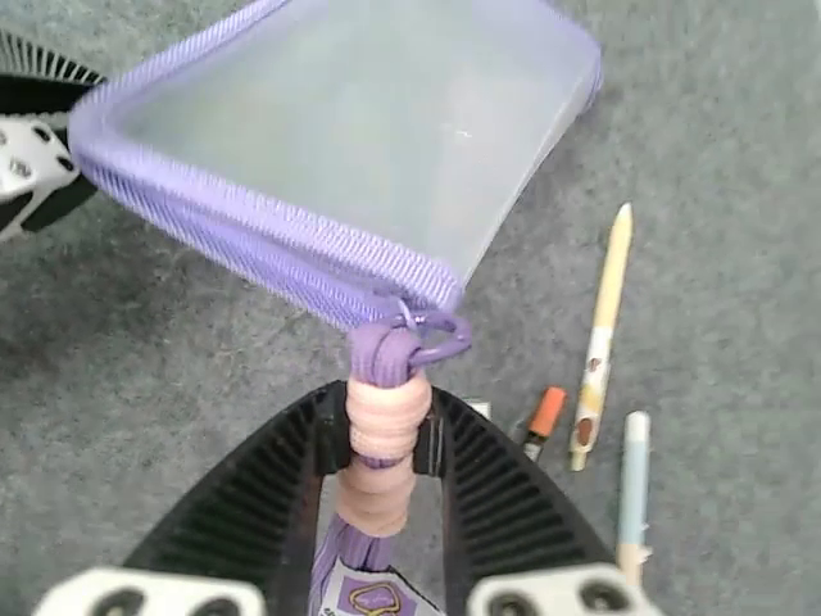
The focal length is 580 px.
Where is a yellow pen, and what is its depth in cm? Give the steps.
Location: (602, 322)
Endpoints: (578, 470), (628, 202)
Span in the image = √((628 − 578)² + (470 − 202)²) = 273 px
Physical span ≈ 15.1 cm
Distance = focal length × physical span ÷ span in the image = 580 × 15.1 ÷ 273 = 32.1 cm
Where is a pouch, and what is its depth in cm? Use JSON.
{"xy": [347, 127], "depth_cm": 26.5}
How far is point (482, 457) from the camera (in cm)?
10.7
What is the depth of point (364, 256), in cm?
15.5
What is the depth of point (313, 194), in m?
0.256
